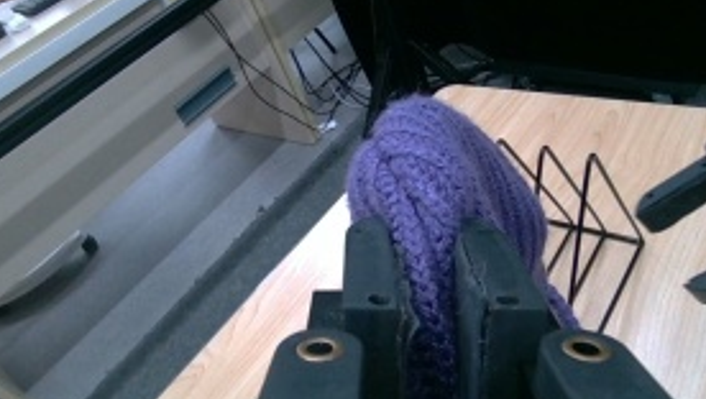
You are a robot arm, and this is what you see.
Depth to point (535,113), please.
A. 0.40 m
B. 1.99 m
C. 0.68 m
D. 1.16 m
C. 0.68 m
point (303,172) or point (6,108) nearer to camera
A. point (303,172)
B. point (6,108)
B. point (6,108)
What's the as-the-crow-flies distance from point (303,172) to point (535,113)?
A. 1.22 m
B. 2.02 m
A. 1.22 m
